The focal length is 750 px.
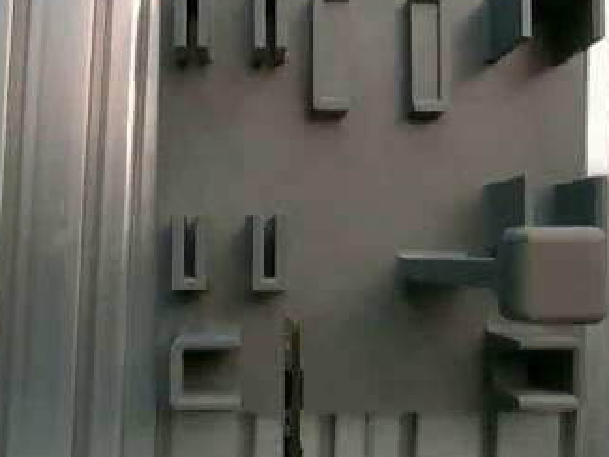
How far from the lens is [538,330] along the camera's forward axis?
340 mm

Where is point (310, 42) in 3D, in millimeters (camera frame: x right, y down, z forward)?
(2, -89, 358)

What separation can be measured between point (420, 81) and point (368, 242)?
7.9cm

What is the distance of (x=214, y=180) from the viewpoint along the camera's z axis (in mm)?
351

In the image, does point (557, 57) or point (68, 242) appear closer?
point (68, 242)

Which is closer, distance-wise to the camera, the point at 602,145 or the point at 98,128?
the point at 98,128

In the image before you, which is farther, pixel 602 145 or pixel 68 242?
pixel 602 145

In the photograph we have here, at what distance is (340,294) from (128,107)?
13.5 centimetres

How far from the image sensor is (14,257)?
1.129 feet

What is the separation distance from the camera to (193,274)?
13.18 inches

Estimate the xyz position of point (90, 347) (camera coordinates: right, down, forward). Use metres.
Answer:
(-0.102, 0.057, 0.346)

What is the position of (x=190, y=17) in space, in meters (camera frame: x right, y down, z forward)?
(-0.053, -0.097, 0.341)

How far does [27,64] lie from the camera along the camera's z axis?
0.349 meters

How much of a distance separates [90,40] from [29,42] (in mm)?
30

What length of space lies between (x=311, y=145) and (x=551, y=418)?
0.178m

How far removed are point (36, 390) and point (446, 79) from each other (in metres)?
0.243

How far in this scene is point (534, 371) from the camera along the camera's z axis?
34.8 centimetres

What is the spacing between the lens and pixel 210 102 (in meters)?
0.353

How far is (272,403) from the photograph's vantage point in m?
0.352

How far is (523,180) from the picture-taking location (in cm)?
33.0

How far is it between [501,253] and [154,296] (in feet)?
0.579
